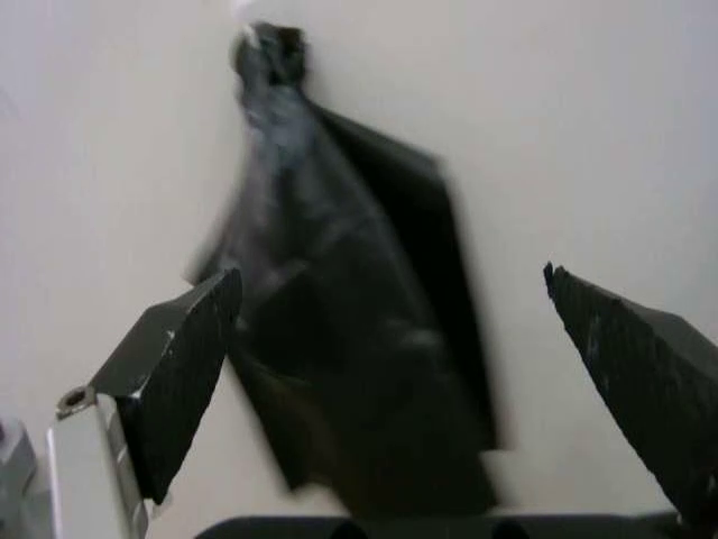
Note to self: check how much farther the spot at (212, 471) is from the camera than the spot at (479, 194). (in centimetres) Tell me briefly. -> Roughly 18.2 centimeters farther from the camera.
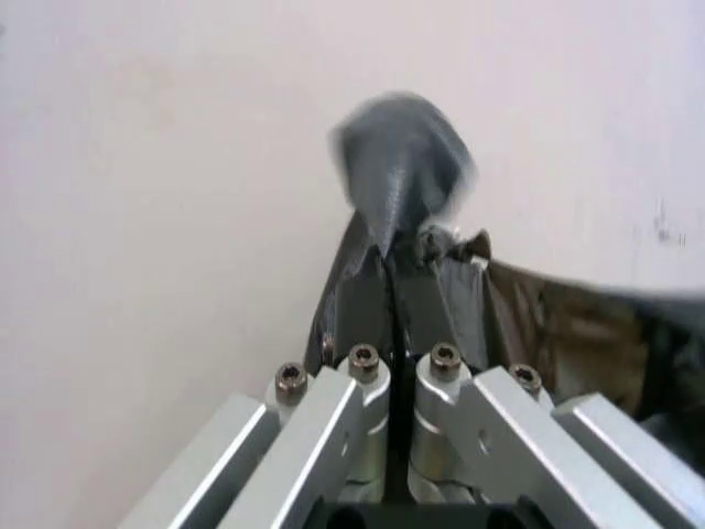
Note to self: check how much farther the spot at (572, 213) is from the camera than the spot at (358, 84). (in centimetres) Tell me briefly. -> Roughly 16.3 centimeters farther from the camera.
